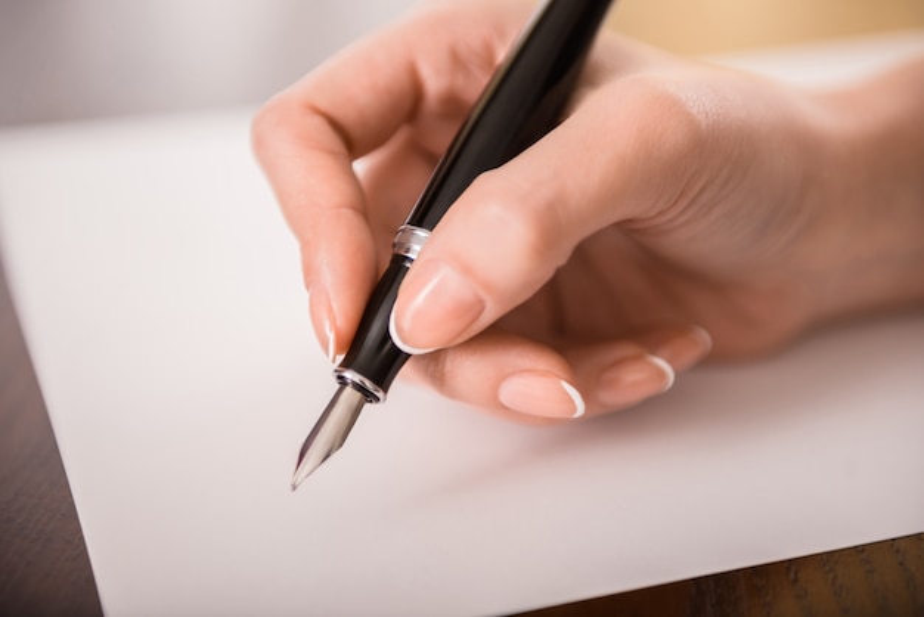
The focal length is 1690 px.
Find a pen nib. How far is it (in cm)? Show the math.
Location: (328, 431)
Endpoints: (292, 489), (356, 390)
Apparent size = √((356 − 292)² + (489 − 390)²) = 118 px
True size ≈ 2.0 cm
Depth = focal length × true size ÷ apparent size = 1690 × 2.0 ÷ 118 = 28.6 cm
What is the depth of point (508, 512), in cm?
29.3
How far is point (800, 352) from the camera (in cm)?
33.6
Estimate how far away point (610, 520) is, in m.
0.29
